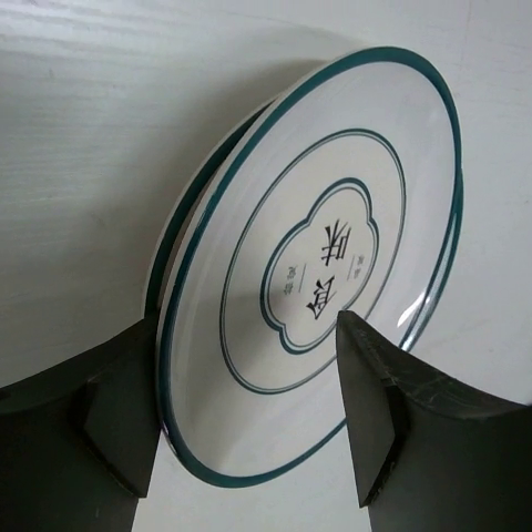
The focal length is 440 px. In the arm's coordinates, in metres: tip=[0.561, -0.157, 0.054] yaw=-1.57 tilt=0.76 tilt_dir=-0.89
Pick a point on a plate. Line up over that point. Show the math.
Plate: at (329, 213)
Spot straight below the gripper: (236, 304)
Offset right in the image ~ 0.048 m
Offset up in the image ~ 0.024 m
Image right, in the arm's axes = (cos(yaw), sin(yaw)) = (cos(-1.57), sin(-1.57)) = (0.001, -1.000)
Image up, in the arm's axes = (-sin(yaw), cos(yaw)) = (1.000, 0.001)
Move = offset right * image right + offset up * image up = 0.048 * (0.001, -1.000) + 0.024 * (1.000, 0.001) = (0.024, -0.048) m
Target = tip + move = (0.561, -0.157) + (0.024, -0.048) = (0.585, -0.205) m
Length of the move = sqrt(0.024**2 + (-0.048)**2) = 0.054 m
Lined up before moving (within 0.02 m)? 0.054 >= 0.02, so no
